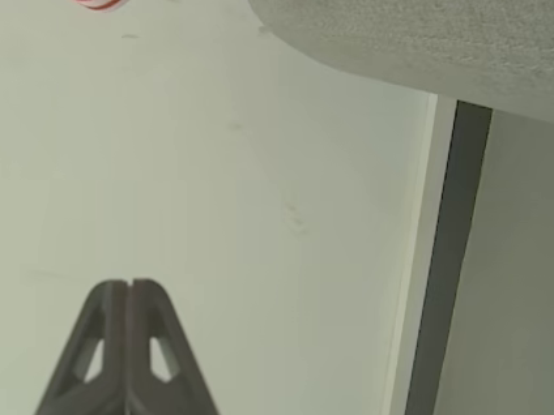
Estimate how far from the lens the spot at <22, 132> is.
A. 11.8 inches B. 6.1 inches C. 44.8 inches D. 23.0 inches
D. 23.0 inches
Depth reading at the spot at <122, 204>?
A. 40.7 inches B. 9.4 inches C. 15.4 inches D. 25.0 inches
D. 25.0 inches
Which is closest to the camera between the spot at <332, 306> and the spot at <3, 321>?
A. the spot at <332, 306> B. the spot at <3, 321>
B. the spot at <3, 321>
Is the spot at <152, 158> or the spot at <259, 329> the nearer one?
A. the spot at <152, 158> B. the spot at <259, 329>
A. the spot at <152, 158>
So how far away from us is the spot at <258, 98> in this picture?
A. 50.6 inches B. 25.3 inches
B. 25.3 inches
